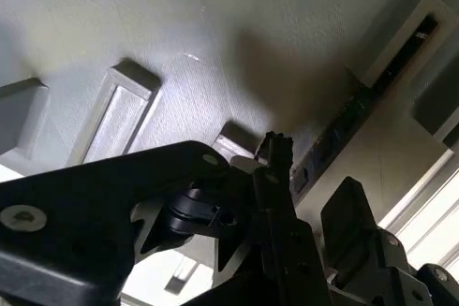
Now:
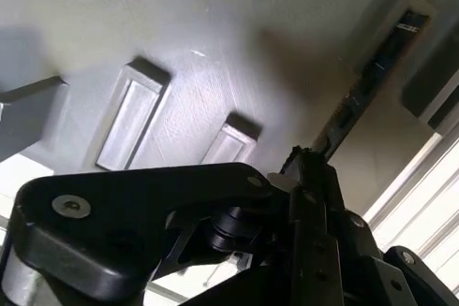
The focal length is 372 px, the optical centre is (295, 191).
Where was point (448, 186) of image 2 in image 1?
[458, 205]
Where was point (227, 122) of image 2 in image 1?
[222, 133]
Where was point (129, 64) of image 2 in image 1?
[115, 66]
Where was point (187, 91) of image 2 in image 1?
[180, 98]
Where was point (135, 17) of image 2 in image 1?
[123, 15]
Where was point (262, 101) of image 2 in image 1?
[262, 111]
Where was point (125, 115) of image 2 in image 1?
[111, 123]
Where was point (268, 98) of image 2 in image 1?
[268, 108]
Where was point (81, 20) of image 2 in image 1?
[63, 16]
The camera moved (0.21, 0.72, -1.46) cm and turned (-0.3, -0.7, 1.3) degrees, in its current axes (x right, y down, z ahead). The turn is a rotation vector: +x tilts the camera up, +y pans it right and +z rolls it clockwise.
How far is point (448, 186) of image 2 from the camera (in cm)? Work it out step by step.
Match in image 1: (458, 205)
Lens distortion: small
With the camera's turn undone = (458, 205) rotated by (0.3, 0.7, -1.3) degrees = (464, 199)
Parallax in x = 464 - 448 = 16 px
Pixels from centre = 464 - 295 = 169 px
Depth = (focal length * move right - pixels from centre * move ahead) / parallax = (372 * 0.21 - 169 * (-1.46)) / 16 = (78.12 - (-246.74)) / 16 = 324.86 / 16 = 20.3 cm
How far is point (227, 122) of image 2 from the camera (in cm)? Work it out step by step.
Match in image 1: (222, 133)
Lens distortion: small
With the camera's turn undone = (222, 133) rotated by (0.3, 0.7, -1.3) degrees = (225, 133)
Parallax in y = 133 - 122 = 11 px
Pixels from centre = 133 - 191 = -58 px
Depth = (focal length * move down - pixels from centre * move ahead) / parallax = (372 * 0.72 - (-58) * (-1.46)) / 11 = (267.84 - 84.68) / 11 = 183.16 / 11 = 16.7 cm
